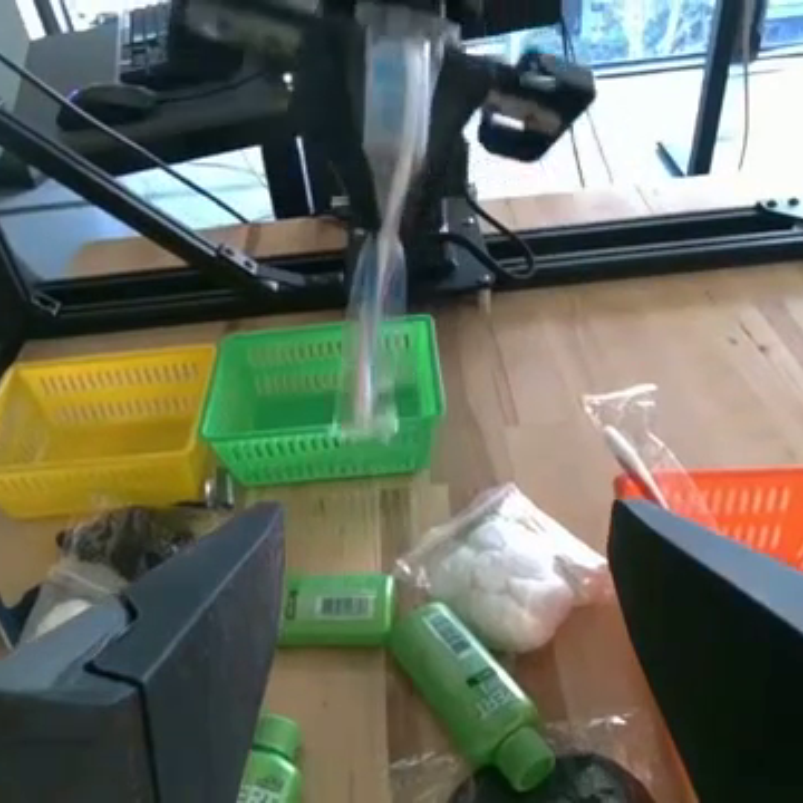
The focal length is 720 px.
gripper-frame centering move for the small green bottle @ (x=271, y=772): 6 cm to the left, 21 cm down
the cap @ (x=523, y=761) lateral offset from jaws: 4 cm to the right
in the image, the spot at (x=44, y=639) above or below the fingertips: below
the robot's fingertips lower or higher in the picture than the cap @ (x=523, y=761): higher
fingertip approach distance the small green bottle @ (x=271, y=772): 14 cm
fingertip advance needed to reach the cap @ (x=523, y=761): 13 cm
